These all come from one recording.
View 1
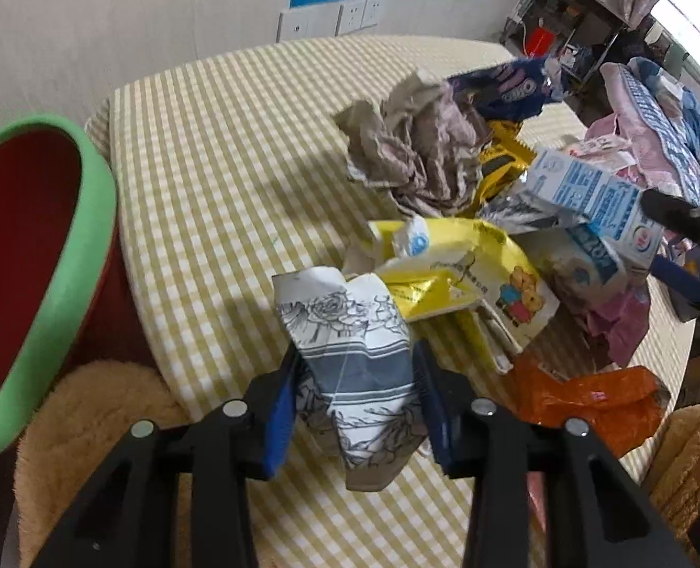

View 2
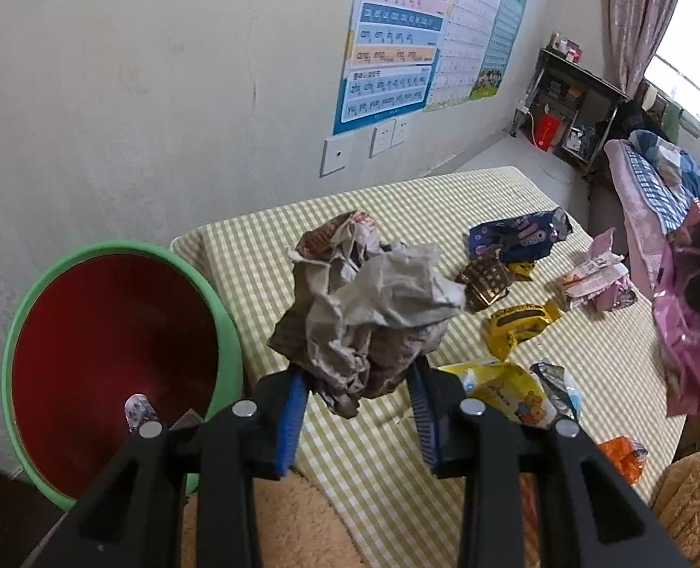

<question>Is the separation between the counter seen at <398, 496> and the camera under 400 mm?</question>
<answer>yes</answer>
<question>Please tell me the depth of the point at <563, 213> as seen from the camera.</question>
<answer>Maybe 283 mm.</answer>
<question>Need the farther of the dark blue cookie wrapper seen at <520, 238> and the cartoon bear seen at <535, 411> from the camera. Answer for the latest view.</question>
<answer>The dark blue cookie wrapper is further.</answer>
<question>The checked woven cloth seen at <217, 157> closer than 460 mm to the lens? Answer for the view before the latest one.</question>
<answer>yes</answer>
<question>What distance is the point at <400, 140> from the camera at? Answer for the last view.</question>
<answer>849 mm from the camera.</answer>
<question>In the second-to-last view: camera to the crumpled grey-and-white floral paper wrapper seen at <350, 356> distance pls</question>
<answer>I'd estimate 100 mm.</answer>
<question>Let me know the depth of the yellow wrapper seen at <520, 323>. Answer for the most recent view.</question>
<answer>It's 260 mm away.</answer>
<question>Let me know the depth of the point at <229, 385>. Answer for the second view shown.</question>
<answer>It's roughly 196 mm from the lens.</answer>
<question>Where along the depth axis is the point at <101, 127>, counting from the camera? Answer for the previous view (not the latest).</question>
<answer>The camera is 216 mm from the point at <101, 127>.</answer>
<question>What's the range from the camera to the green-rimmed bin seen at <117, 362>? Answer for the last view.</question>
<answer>It's roughly 326 mm from the lens.</answer>
